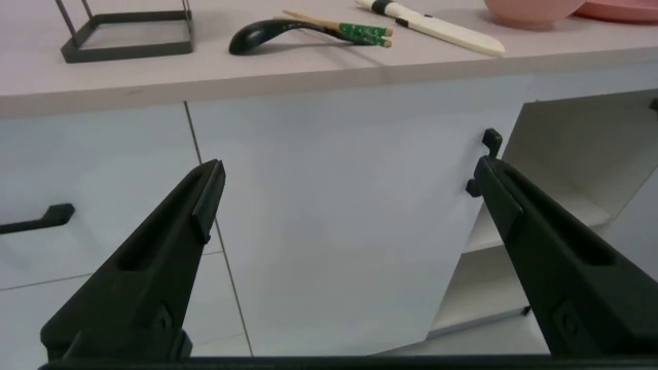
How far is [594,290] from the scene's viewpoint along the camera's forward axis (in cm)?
7.3

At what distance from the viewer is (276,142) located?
0.37 metres

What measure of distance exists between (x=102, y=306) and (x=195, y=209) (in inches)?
1.55

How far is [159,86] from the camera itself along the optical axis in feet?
0.97

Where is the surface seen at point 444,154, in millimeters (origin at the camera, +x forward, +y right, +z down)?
(443, 154, -48)

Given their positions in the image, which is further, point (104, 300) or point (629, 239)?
point (629, 239)

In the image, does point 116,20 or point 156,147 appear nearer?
point 156,147

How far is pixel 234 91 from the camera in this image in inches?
12.36

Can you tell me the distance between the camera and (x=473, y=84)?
38.2 centimetres

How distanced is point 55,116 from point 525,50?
48.6 centimetres

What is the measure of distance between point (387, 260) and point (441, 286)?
0.17 meters

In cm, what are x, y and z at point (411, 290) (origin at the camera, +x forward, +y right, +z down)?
(63.7, 15.9, 18.7)

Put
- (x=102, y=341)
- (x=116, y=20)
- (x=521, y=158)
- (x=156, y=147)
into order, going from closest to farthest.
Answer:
(x=102, y=341), (x=156, y=147), (x=116, y=20), (x=521, y=158)

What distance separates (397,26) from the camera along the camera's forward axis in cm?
45.3

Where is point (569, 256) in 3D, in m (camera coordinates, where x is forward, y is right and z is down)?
(0.082, 0.059, 0.016)

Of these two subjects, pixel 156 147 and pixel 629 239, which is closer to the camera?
pixel 156 147

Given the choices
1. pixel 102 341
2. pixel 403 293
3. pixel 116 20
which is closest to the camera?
pixel 102 341

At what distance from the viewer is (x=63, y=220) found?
0.34 meters

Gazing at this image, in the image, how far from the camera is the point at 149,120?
32.0cm

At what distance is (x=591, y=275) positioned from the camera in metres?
0.08

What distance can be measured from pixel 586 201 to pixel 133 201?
34.14 inches

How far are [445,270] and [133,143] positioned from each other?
1.777 feet

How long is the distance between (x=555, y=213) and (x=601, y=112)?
776 millimetres
